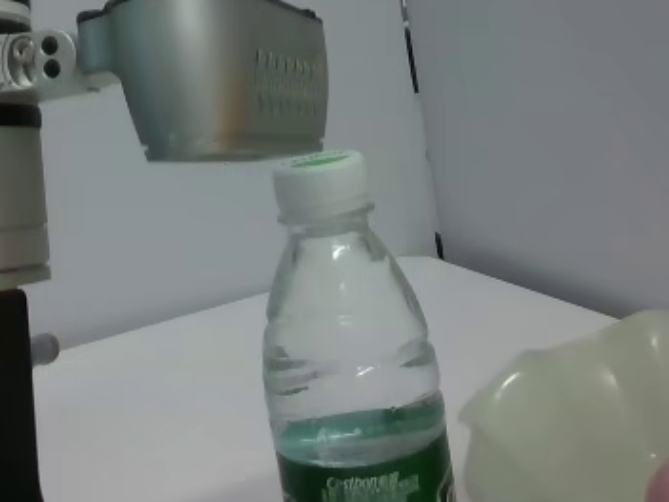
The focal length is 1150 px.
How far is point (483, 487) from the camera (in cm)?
41.3
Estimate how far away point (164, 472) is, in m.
0.589
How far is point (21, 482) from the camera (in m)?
0.320
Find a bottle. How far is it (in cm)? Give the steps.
Pixel: (348, 356)
Opposite edges: (265, 365), (429, 341)
Apparent size = √((429 − 265)² + (365 − 341)²) = 166 px
Real size ≈ 5.5 cm
Distance = focal length × real size / apparent size = 1150 × 5.5 / 166 = 38.1 cm
